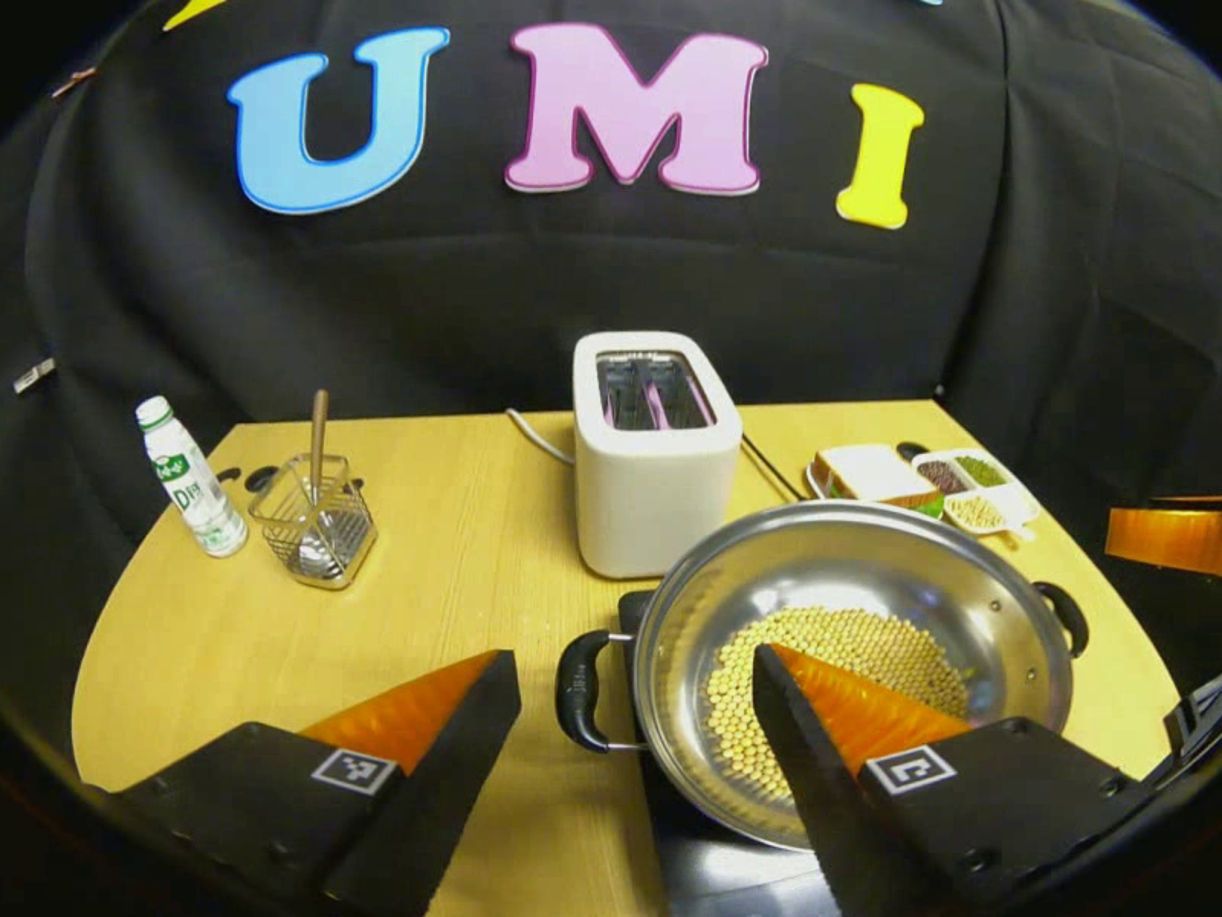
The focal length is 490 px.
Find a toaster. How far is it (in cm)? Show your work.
Location: (653, 457)
Opposite edges: (573, 452), (737, 459)
Span in the image = sqrt((737 - 573)^2 + (459 - 452)^2) = 164 px
True span: about 11.6 cm
Distance from the camera = focal length * true span / span in the image = 490 * 11.6 / 164 = 34.7 cm
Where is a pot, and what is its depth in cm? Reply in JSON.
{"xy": [848, 638], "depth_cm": 28.7}
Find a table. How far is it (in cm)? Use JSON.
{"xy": [422, 593], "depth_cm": 38.7}
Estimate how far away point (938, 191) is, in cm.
64.0
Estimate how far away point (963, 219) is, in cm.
67.7
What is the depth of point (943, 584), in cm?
28.6
